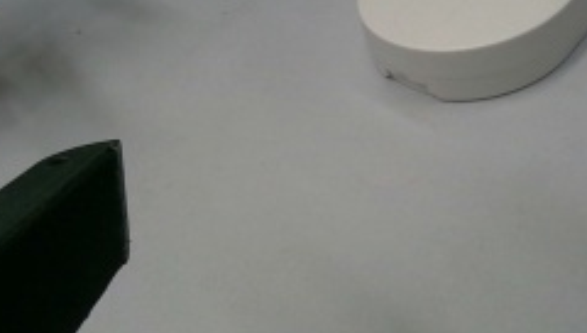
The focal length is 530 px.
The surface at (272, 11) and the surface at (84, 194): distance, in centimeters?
Approximately 26.3 centimeters.

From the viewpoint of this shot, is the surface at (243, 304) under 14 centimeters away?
Nope.

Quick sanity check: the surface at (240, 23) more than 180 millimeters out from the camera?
Yep.

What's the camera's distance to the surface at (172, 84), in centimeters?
Somewhere near 31.4 centimeters.

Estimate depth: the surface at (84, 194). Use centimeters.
The depth is 7.8 centimeters.

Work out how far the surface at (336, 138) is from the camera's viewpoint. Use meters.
It's 0.240 meters away.

